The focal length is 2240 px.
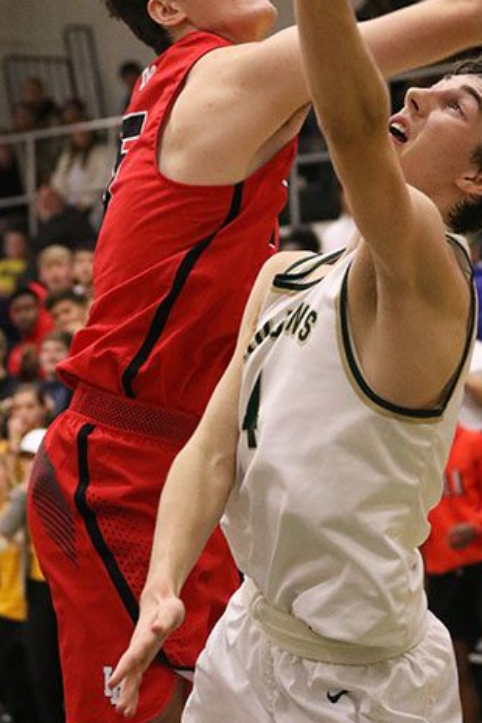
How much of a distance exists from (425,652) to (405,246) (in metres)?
0.75

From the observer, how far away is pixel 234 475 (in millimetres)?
3807

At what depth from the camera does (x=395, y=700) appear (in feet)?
12.0

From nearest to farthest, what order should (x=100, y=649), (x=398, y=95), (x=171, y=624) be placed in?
(x=171, y=624) → (x=100, y=649) → (x=398, y=95)

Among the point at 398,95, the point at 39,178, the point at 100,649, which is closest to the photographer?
the point at 100,649

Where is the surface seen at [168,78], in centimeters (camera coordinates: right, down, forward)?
(-14, -53, 419)

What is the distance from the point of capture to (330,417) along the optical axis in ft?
12.0

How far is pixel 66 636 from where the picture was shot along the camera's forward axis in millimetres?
4190

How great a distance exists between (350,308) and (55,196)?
12703 mm

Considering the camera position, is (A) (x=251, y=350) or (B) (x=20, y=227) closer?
(A) (x=251, y=350)

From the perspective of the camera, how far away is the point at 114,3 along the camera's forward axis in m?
4.50

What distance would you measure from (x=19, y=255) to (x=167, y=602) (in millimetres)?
13415

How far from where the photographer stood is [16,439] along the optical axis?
10624mm

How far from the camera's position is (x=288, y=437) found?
3.70 meters

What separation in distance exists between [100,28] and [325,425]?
61.0ft

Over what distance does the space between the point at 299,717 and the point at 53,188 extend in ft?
42.1

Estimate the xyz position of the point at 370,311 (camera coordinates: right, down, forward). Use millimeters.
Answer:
(210, -81, 3625)

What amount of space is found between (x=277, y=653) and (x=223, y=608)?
518mm

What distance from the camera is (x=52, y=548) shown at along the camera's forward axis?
420 centimetres

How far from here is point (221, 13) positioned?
14.2ft

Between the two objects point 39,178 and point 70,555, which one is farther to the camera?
point 39,178

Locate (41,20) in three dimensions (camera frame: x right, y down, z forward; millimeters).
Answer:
(-2045, -3483, 22800)
